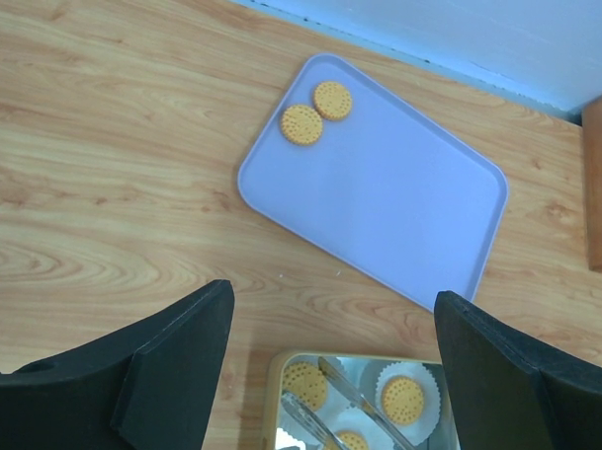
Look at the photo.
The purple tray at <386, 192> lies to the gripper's right.
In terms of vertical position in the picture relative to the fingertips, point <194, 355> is further down.
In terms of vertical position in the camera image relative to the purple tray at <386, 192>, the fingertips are further down.
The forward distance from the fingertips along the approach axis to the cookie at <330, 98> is 37cm.
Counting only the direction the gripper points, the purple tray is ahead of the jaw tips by 29cm.
